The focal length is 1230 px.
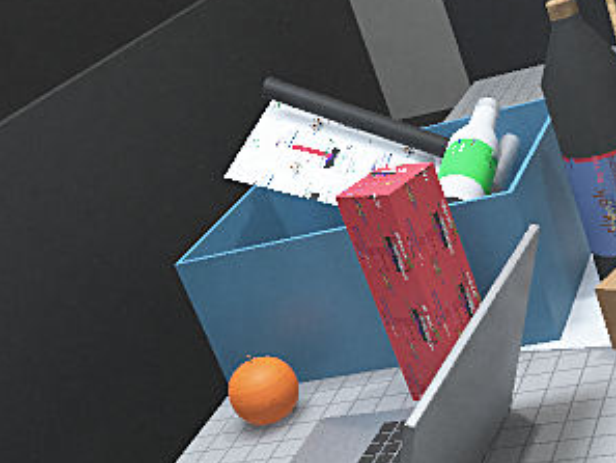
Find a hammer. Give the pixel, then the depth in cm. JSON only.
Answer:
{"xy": [382, 125], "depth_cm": 144.0}

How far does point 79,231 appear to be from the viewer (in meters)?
1.591

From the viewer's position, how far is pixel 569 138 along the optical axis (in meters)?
1.264

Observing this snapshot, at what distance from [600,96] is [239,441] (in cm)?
52.3

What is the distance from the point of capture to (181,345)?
1.731 metres

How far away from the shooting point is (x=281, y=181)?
135.4 centimetres

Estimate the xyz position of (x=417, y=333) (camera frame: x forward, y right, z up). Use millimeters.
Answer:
(1201, 107, -99)

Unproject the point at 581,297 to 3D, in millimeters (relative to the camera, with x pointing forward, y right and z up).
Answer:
(1326, 299, -72)

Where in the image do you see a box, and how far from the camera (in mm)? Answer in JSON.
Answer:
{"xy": [411, 264], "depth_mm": 1159}

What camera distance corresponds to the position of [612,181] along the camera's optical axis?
1.262 metres

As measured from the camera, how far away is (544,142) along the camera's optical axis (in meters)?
1.336

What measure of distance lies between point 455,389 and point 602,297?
0.320m

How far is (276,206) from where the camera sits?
5.267ft

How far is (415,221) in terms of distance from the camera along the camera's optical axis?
1.159 meters
